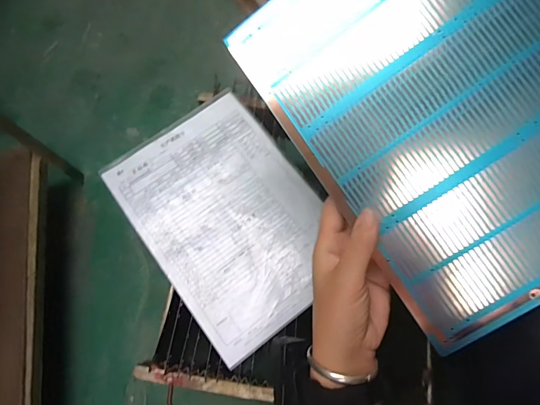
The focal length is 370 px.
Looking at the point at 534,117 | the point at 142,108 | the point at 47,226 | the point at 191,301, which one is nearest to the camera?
the point at 534,117

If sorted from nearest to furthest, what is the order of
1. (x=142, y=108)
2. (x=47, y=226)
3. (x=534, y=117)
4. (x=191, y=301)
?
1. (x=534, y=117)
2. (x=191, y=301)
3. (x=47, y=226)
4. (x=142, y=108)

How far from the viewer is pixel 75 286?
28.50 inches

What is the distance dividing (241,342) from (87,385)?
0.43 metres

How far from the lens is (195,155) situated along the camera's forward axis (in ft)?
1.63

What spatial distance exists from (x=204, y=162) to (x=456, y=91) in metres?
0.32

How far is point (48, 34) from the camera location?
0.93 meters

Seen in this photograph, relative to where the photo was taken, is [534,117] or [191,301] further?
[191,301]

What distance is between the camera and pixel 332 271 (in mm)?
285

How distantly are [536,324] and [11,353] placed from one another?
0.70 metres

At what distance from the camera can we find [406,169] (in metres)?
0.28

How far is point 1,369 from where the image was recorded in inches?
21.70

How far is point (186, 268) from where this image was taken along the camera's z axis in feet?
1.47

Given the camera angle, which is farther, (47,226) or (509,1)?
(47,226)

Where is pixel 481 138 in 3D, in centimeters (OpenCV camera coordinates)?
(15.3, -4.6, 26.8)

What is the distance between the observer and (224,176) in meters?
0.49

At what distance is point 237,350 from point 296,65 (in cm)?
31.1

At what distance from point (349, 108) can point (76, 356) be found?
0.68 m

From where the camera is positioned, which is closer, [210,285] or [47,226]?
[210,285]

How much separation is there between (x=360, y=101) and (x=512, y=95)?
105mm

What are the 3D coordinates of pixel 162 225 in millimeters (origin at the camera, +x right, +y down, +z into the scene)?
(-136, 29, 466)

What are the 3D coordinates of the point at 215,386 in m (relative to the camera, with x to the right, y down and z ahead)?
(-0.071, 0.240, 0.482)

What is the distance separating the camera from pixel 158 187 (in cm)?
48.0
